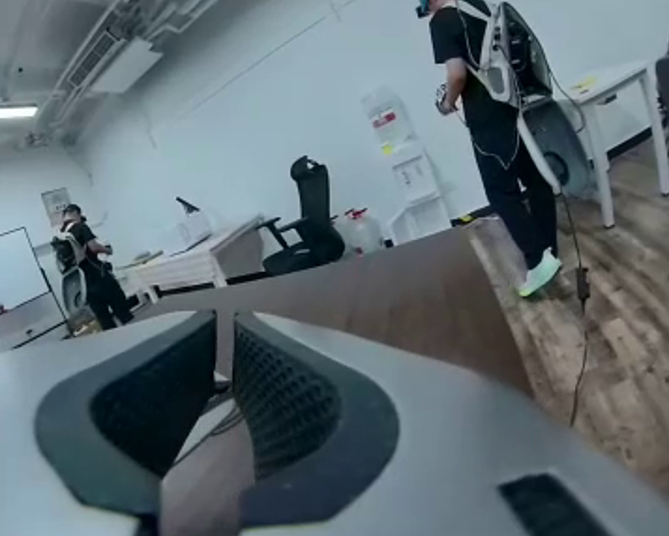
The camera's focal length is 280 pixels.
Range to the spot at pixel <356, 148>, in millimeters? ~2354 millimeters
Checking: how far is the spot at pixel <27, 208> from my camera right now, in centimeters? ~235 centimeters
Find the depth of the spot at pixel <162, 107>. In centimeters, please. ~251 centimeters
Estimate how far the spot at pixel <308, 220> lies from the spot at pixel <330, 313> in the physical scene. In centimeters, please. ~133 centimeters
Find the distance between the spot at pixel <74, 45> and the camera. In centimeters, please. ~153 centimeters
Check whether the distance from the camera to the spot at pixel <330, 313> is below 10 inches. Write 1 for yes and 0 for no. 0
